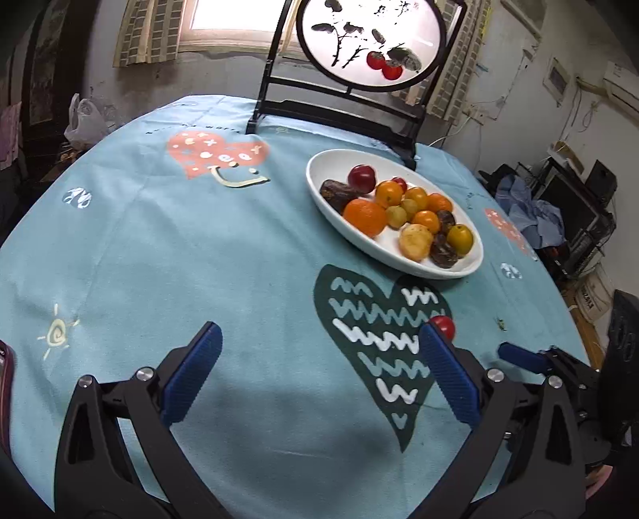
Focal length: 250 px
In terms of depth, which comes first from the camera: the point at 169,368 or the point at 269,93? The point at 169,368
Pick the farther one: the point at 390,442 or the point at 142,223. The point at 142,223
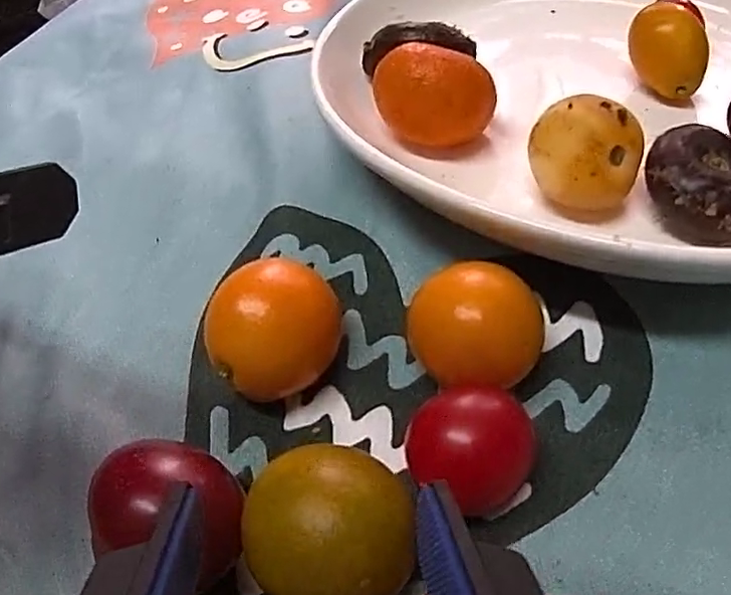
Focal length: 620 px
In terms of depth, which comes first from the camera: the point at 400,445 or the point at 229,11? The point at 400,445
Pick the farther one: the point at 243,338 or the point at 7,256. The point at 7,256
